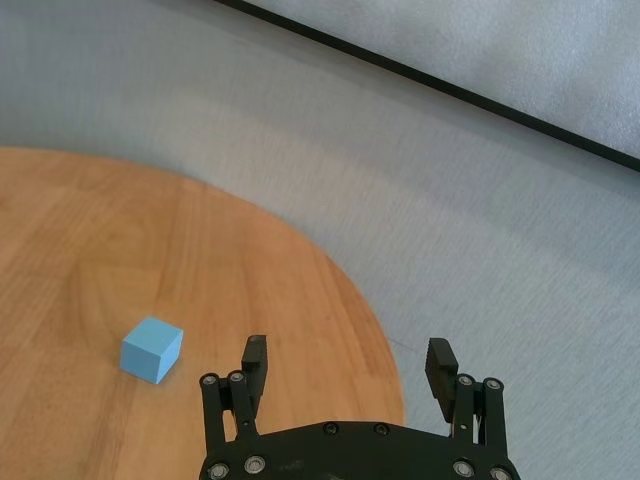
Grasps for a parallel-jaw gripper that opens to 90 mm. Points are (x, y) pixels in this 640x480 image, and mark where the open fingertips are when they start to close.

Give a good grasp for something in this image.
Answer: [[119, 343], [183, 372]]

